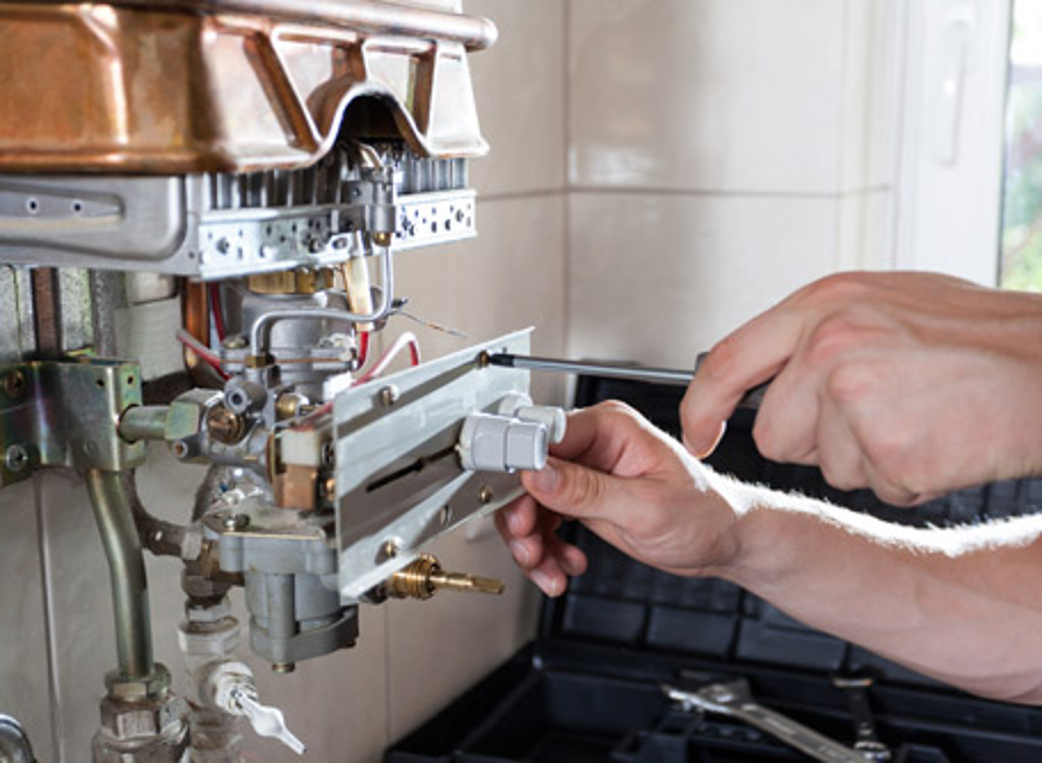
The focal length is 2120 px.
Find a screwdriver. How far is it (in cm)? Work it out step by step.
Pixel: (620, 373)
Edge pixels: (490, 355), (766, 389)
Size in pixels = √((766 - 490)² + (389 - 355)²) = 278 px
Real size ≈ 11.0 cm
Distance = focal length × real size / size in pixels = 2120 × 11.0 / 278 = 83.9 cm
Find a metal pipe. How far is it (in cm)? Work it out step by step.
Pixel: (124, 572)
Edge pixels: (106, 471), (142, 677)
Size in pixels = √((142 - 106)² + (677 - 471)²) = 209 px
Real size ≈ 8.9 cm
Distance = focal length × real size / size in pixels = 2120 × 8.9 / 209 = 90.3 cm
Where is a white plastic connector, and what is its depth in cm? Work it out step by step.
Pixel: (501, 444)
Edge pixels: (460, 442), (549, 446)
Size in pixels = √((549 - 460)² + (446 - 442)²) = 89 px
Real size ≈ 3.5 cm
Distance = focal length × real size / size in pixels = 2120 × 3.5 / 89 = 83.4 cm
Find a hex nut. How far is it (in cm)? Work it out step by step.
Pixel: (142, 718)
Edge pixels: (101, 720), (183, 716)
Size in pixels = √((183 - 101)² + (720 - 716)²) = 82 px
Real size ≈ 3.5 cm
Distance = focal length × real size / size in pixels = 2120 × 3.5 / 82 = 90.5 cm
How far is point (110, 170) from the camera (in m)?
0.715
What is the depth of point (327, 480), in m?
0.775
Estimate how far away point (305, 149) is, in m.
0.751
